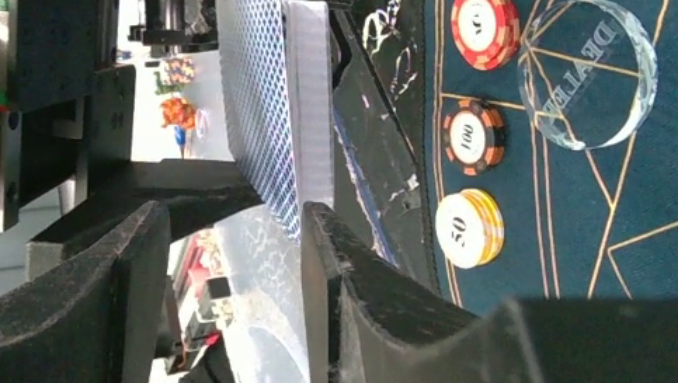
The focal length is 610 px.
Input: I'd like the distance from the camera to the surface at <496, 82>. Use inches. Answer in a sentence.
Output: The range from the camera to the surface at <496, 82> is 12.7 inches.
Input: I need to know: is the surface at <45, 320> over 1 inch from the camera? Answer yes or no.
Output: Yes
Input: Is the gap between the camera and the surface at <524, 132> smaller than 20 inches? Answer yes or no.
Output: Yes
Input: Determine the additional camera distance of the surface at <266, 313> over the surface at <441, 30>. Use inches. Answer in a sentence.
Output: Compared with the surface at <441, 30>, the surface at <266, 313> is farther from the lens by 14.5 inches.
